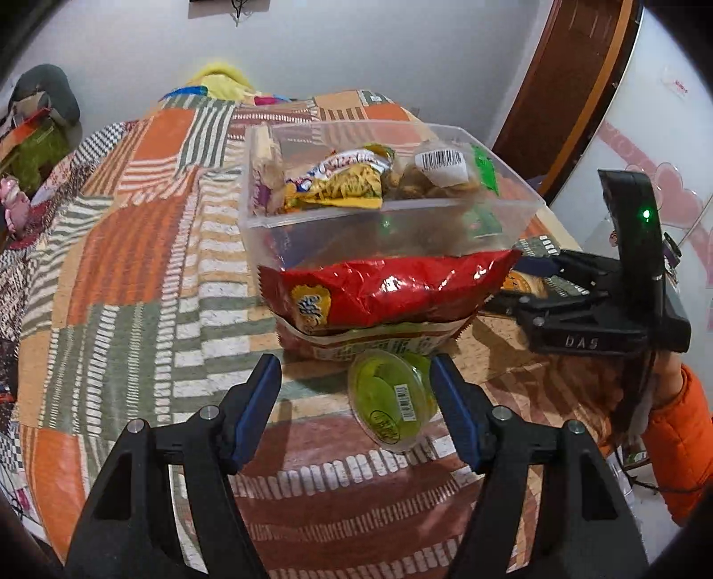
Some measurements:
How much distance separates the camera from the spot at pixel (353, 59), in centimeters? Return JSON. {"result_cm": 116.3}
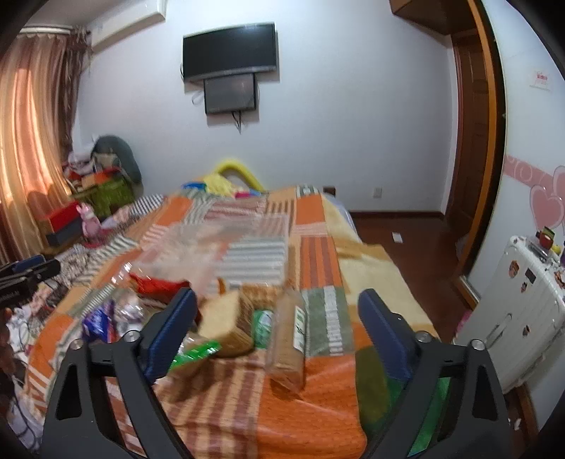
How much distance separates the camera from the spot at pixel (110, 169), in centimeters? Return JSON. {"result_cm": 138.4}
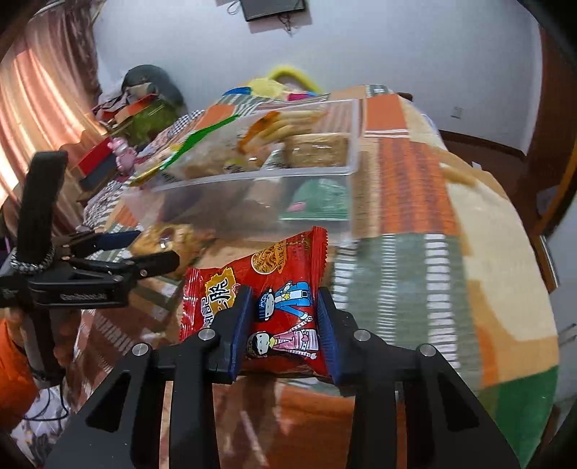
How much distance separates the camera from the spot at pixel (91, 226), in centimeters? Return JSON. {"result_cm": 66.3}
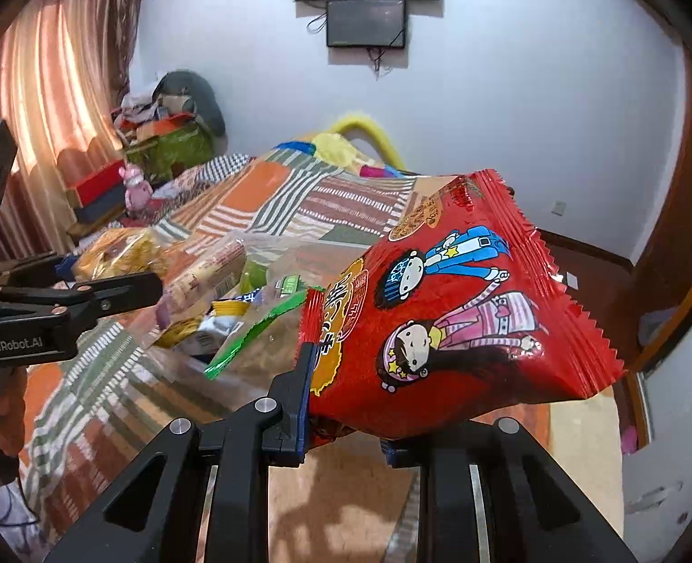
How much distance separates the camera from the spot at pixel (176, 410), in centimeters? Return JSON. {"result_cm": 19.5}
